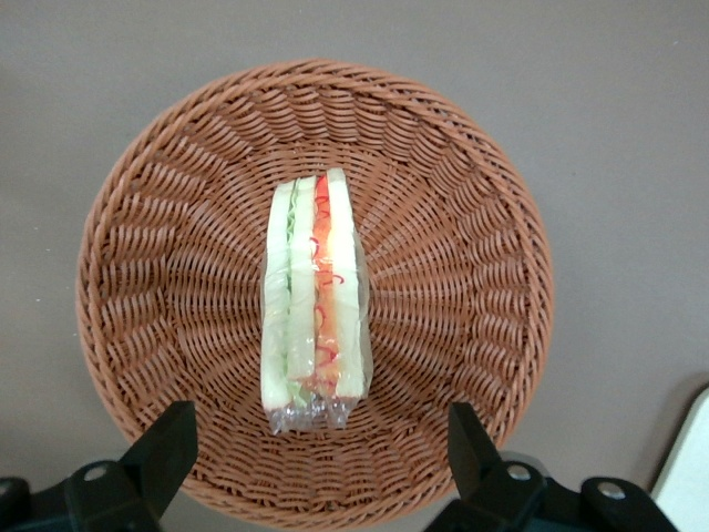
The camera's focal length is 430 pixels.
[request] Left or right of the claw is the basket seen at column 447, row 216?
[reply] Right
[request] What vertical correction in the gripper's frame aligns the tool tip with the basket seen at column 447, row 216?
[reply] 2.6 inches up
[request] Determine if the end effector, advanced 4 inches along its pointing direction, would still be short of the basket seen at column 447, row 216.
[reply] Yes
